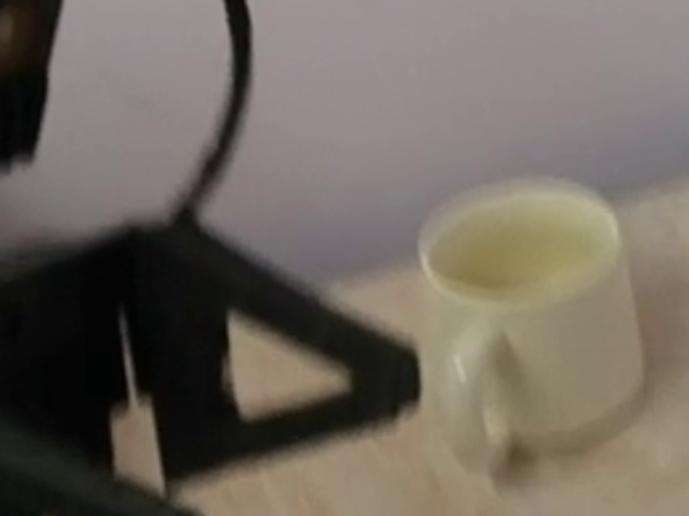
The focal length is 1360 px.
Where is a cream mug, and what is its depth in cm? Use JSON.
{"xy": [533, 339], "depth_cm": 57.9}
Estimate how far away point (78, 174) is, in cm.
74.3
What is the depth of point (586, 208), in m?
0.622
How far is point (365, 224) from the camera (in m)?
0.801
